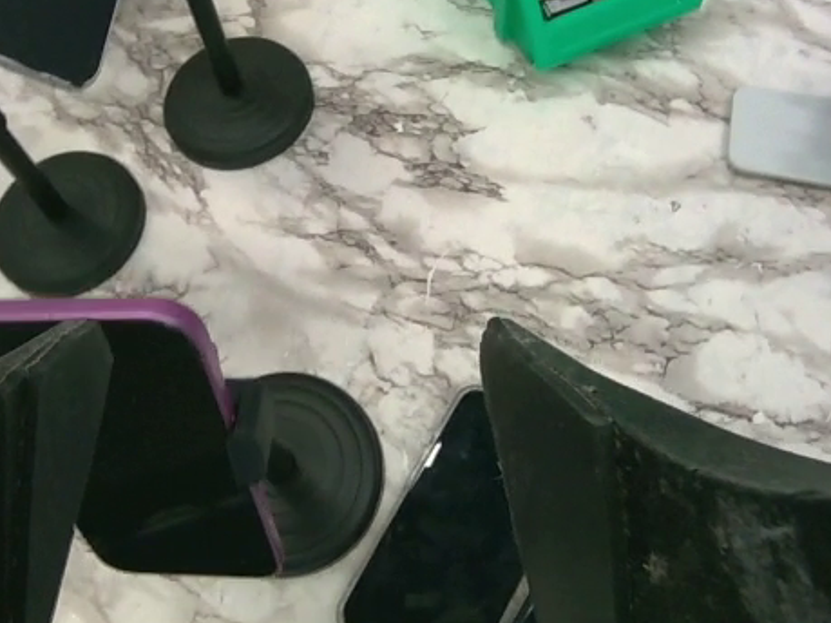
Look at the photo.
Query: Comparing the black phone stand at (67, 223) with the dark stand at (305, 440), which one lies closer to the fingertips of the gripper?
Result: the dark stand
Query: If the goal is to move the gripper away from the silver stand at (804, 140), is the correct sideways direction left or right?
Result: left
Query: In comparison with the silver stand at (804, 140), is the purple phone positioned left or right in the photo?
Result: left
